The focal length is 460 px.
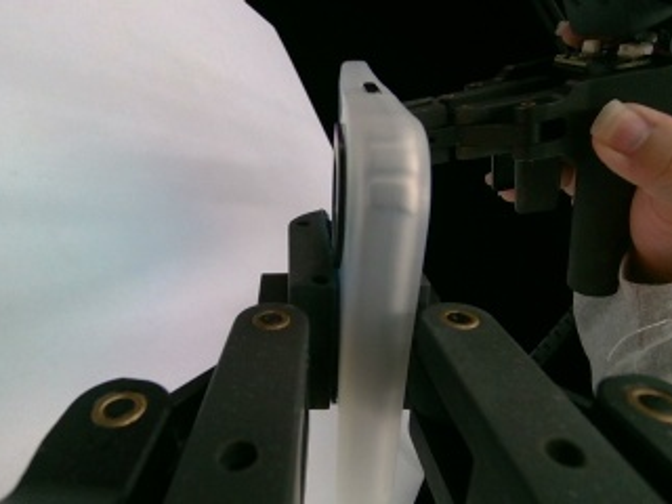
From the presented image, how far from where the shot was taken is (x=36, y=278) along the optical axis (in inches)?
6.56

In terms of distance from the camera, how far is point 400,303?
0.079 meters

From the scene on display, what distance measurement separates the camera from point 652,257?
21.3 centimetres

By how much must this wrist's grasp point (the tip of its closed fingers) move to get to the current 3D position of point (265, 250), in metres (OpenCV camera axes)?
(-0.053, -0.003, 0.207)

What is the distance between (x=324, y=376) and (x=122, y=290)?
14.4 cm

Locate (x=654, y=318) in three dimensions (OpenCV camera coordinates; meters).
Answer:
(0.149, 0.031, 0.222)

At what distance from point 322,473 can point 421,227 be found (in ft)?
0.781

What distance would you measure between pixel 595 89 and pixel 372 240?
13.9cm

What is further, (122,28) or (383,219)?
(122,28)

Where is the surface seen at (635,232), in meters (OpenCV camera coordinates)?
(0.135, -0.009, 0.213)

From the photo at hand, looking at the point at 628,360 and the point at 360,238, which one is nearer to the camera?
the point at 360,238

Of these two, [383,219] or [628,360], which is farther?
[628,360]

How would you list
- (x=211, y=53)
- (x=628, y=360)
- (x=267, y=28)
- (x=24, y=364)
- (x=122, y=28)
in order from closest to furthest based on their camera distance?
(x=24, y=364) → (x=628, y=360) → (x=122, y=28) → (x=211, y=53) → (x=267, y=28)

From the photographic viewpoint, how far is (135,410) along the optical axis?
0.058 meters

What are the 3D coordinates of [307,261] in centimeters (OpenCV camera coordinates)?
(-0.6, 0.2, 9.8)

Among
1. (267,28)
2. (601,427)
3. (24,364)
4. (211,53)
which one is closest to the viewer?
(601,427)

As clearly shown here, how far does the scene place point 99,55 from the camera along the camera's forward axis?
250mm

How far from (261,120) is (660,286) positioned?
31.6cm

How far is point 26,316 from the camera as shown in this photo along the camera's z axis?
0.157 m

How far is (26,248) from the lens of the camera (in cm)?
16.7

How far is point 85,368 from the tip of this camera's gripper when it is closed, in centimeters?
12.2

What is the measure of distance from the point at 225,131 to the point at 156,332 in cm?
18.7

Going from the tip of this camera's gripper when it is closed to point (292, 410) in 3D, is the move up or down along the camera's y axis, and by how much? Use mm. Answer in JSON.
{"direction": "down", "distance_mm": 18}

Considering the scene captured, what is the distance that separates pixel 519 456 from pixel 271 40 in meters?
0.553

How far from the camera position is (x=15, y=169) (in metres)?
0.177

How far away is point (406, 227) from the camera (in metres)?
0.075

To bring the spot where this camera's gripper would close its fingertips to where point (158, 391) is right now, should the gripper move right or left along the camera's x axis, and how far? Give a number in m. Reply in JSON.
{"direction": "left", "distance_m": 0.027}
